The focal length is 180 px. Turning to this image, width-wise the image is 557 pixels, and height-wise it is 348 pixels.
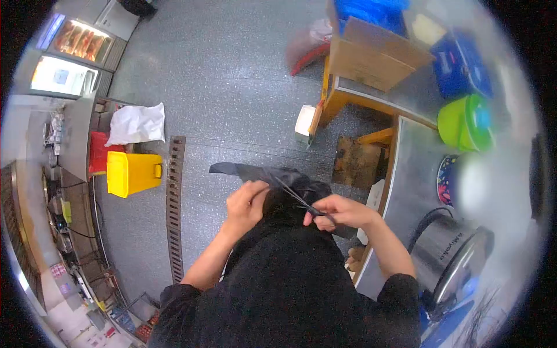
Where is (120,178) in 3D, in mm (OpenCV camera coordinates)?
(-1229, 9, 1093)

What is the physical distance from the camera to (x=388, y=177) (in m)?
0.662

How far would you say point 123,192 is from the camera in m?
1.138

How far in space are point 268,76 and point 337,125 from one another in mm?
723

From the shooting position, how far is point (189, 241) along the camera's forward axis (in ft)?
5.488

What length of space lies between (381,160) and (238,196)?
1.374m

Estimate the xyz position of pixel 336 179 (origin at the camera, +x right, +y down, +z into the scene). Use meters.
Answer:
(0.553, 0.017, 1.417)

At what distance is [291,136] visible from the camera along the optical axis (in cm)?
141.9

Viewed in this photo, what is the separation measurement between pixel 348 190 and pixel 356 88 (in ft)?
3.307

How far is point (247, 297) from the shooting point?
1.154 feet

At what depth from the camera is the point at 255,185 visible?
0.335 meters

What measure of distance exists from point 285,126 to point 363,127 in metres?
0.661

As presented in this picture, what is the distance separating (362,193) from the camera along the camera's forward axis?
1.378 metres

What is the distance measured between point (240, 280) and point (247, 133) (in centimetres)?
127.6

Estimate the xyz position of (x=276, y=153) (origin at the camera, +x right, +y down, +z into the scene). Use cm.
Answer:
(5.5, -19.1, 147.0)

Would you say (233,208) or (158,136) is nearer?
(233,208)

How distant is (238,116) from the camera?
4.830 ft

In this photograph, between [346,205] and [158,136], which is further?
[158,136]

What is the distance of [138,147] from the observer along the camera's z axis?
145.2 cm

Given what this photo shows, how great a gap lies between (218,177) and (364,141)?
4.305 ft
